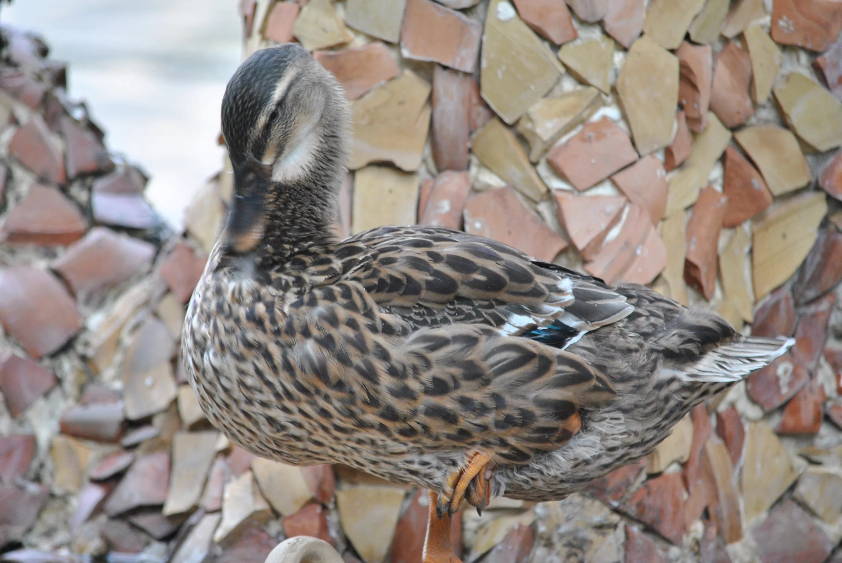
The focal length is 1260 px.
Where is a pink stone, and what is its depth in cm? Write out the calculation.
Pixel: (450, 118)
Edge pixels: (450, 169), (451, 70)
Size in the image = sqrt((451 - 450)**2 + (169 - 70)**2) = 99 px
Real size ~ 7.5 cm
Distance = focal length * real size / size in the image = 1260 * 7.5 / 99 = 95.5 cm
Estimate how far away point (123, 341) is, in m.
1.160
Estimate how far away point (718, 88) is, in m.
1.045
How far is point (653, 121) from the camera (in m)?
0.974
